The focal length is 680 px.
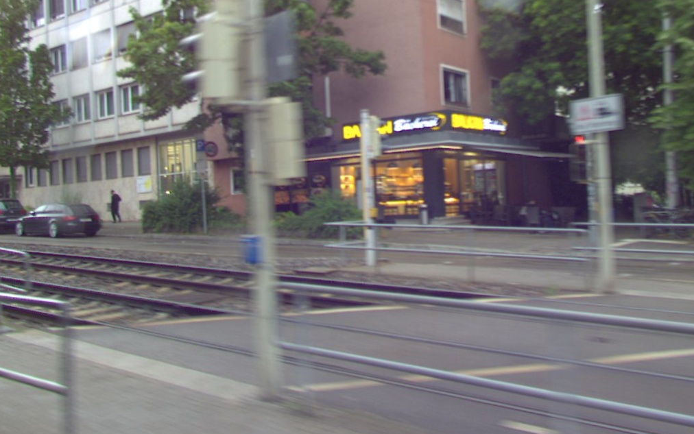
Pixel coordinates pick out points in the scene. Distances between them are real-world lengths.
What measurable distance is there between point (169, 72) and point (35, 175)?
24.8m

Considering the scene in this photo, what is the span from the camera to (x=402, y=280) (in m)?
12.2

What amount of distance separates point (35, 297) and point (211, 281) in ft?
10.5

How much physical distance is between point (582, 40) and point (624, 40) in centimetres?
171

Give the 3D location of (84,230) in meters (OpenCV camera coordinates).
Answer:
(-10.77, 0.52, 28.01)

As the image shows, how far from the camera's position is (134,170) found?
118ft

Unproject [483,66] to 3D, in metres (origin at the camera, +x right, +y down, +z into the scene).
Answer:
(5.61, -6.01, 27.84)

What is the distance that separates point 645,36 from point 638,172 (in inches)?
238

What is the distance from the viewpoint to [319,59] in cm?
2731

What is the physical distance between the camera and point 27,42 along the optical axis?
122ft

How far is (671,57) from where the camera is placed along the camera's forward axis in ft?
74.9

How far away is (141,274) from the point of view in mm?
14945

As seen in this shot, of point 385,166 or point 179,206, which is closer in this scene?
point 179,206

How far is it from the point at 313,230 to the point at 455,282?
10.5m

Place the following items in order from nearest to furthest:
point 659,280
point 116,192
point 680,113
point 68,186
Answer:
point 659,280
point 680,113
point 116,192
point 68,186

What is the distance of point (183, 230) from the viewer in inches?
1039

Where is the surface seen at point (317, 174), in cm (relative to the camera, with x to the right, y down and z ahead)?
(-120, -169, 2790)

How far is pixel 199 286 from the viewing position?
12135 millimetres

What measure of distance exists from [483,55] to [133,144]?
18855 millimetres

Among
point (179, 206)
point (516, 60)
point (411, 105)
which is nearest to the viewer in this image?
point (411, 105)

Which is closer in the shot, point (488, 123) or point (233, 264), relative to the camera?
point (233, 264)

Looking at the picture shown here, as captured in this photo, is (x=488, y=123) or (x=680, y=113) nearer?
(x=680, y=113)

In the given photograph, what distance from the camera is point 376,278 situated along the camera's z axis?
12486 millimetres
